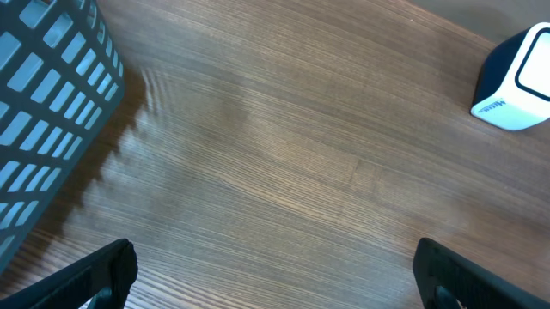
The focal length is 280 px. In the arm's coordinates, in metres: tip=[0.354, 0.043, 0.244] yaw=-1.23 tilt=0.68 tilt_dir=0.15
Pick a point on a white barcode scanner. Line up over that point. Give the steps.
White barcode scanner: pixel (512, 91)
Going straight down, the gripper lands at: (241, 224)
Error right in the image ≈ 0.352 m
Error up in the image ≈ 0.176 m
Image right, in the arm's axes = (cos(yaw), sin(yaw)) = (cos(-1.23), sin(-1.23)) = (0.334, -0.942)
Image up, in the arm's axes = (-sin(yaw), cos(yaw)) = (0.942, 0.334)
Move = error right × image right + error up × image up = 0.352 × (0.334, -0.942) + 0.176 × (0.942, 0.334) = (0.283, -0.273) m
Target = tip + move = (0.354, 0.043) + (0.283, -0.273) = (0.637, -0.230) m
Distance to move = √(0.283² + (-0.273)²) = 0.393 m
Lined up already (within 0.02 m)? 0.393 ≥ 0.02, so no
